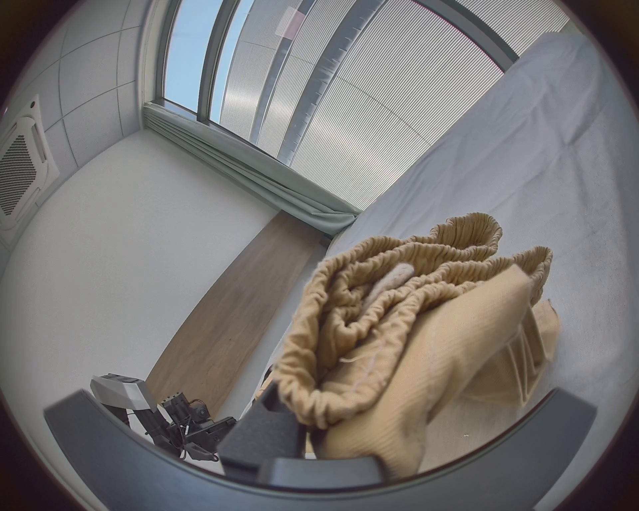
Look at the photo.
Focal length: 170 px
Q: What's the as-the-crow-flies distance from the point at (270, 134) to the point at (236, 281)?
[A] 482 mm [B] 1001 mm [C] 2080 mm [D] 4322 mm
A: [B] 1001 mm
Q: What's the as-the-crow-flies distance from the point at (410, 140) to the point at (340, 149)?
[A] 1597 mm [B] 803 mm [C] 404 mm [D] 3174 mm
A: [C] 404 mm
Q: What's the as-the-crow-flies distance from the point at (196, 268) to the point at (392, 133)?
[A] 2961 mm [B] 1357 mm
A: [B] 1357 mm
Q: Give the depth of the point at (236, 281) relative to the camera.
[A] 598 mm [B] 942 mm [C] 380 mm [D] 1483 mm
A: [B] 942 mm
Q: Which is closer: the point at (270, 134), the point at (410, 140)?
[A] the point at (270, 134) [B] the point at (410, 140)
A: [B] the point at (410, 140)
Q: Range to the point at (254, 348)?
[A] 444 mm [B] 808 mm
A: [B] 808 mm
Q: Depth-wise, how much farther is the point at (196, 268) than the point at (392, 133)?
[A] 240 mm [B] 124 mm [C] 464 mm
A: [B] 124 mm
